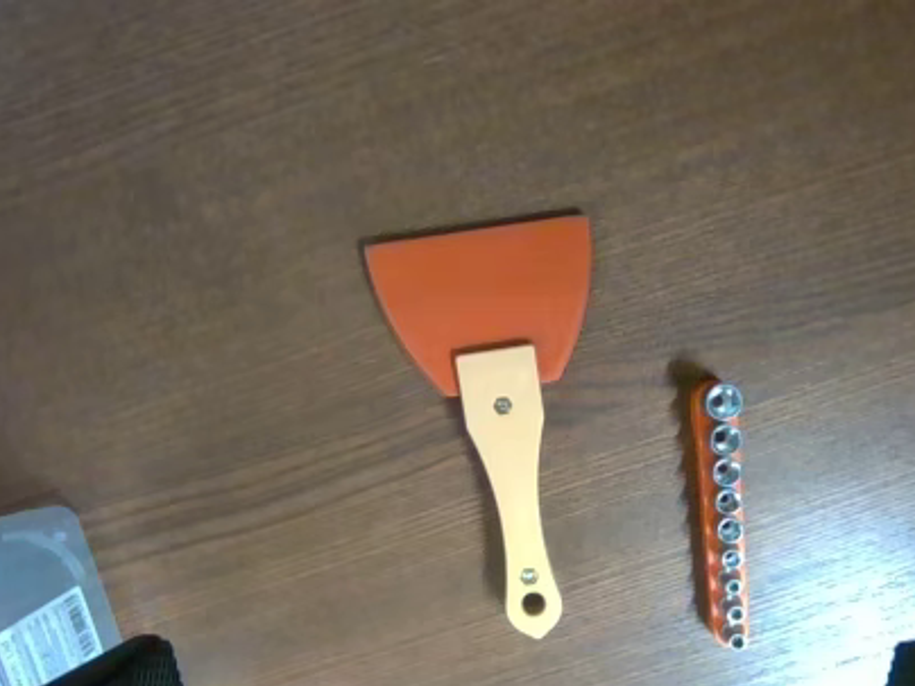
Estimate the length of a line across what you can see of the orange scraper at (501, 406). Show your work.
Actual span ≈ 18.2 cm
Opposite edges: (475, 229), (535, 637)
Span in pixels = √((535 - 475)² + (637 - 229)²) = 412 px
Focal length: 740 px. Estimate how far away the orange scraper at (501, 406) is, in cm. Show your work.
Depth = focal length · actual span / span in pixels = 740 · 18.2 / 412 = 32.7 cm
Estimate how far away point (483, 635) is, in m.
0.341
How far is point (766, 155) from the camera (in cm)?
32.8
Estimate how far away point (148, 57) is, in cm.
31.8
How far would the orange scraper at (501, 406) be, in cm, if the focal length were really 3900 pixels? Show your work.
Depth = focal length · actual span / span in pixels = 3900 · 18.2 / 412 = 172.3 cm
